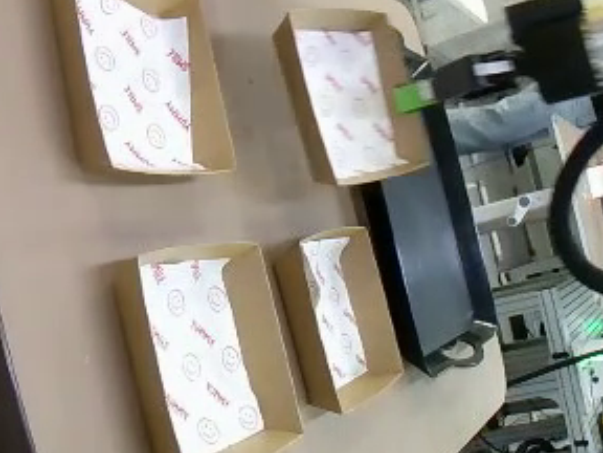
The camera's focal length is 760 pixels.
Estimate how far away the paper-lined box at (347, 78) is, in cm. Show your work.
Real size ~ 15.1 cm
Opposite edges: (330, 10), (374, 179)
Size in pixels = sqrt((374 - 330)**2 + (179 - 10)**2) = 175 px
Distance = focal length * real size / size in pixels = 760 * 15.1 / 175 = 65.6 cm
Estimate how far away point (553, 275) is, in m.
2.40
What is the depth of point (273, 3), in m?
0.69
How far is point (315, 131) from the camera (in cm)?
59.1
